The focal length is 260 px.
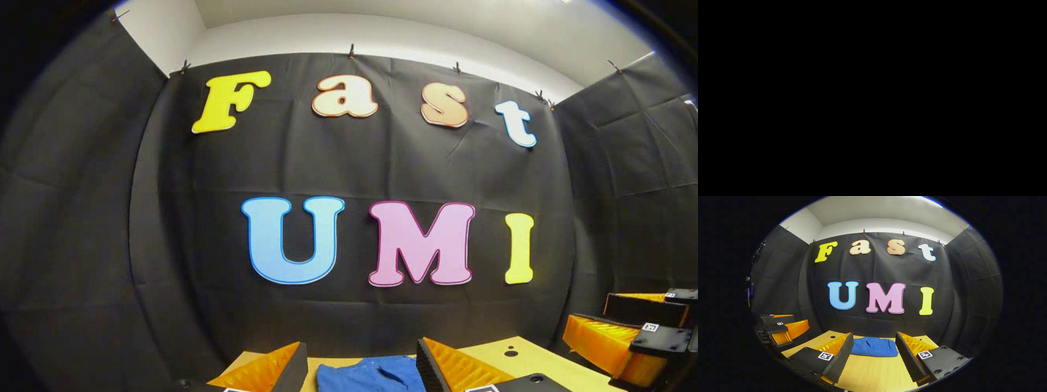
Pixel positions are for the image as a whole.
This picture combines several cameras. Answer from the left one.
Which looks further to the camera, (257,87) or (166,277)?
(257,87)

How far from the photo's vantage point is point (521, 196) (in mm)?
841

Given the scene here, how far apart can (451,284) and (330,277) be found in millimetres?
424

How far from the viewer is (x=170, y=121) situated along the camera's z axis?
0.89 meters

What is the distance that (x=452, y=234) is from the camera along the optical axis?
801mm

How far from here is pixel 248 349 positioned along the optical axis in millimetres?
709

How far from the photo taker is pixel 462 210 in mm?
819

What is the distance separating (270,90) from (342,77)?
297mm

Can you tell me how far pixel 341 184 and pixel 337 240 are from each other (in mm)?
209

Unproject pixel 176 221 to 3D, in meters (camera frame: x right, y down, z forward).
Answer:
(-0.668, 0.078, 0.802)

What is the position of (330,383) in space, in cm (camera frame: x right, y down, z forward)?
(-5.7, 55.2, 48.0)

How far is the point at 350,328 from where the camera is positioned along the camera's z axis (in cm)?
73.3

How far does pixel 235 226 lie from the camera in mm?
801

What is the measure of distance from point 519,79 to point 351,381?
1731 mm

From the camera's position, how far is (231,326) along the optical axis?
72.6 centimetres
